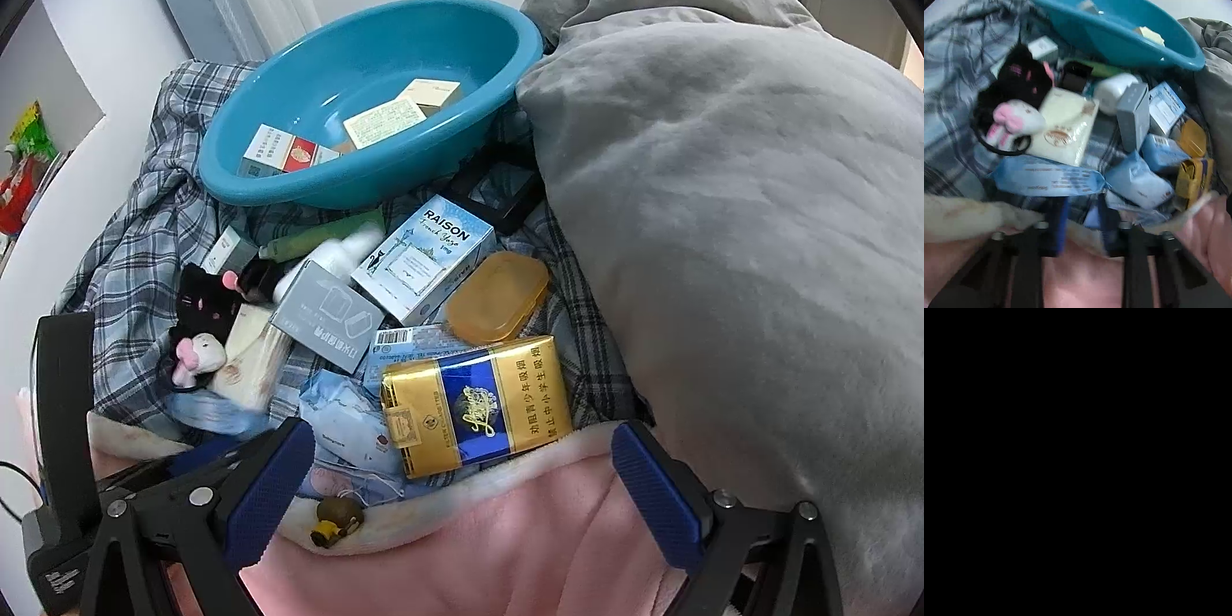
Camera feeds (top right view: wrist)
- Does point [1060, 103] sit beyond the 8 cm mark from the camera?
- Yes
